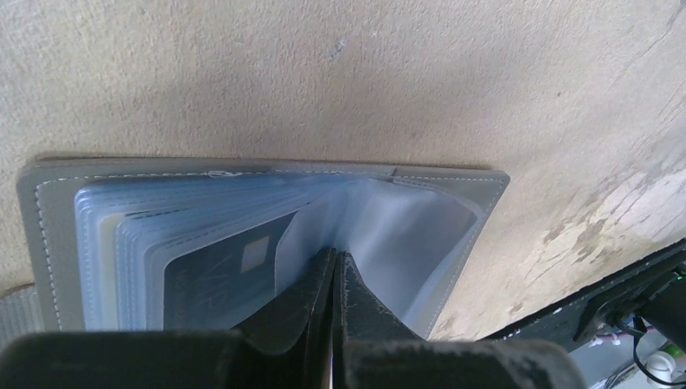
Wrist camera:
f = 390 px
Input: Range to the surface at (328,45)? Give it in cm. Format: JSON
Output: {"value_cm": 10}
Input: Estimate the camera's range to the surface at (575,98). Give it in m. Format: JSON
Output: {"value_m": 0.16}
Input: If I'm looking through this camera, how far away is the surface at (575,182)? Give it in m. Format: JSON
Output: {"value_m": 0.20}
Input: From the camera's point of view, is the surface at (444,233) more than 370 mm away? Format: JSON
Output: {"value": false}
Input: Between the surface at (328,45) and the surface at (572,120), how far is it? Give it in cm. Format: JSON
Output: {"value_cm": 12}
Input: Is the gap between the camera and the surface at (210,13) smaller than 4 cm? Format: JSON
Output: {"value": false}
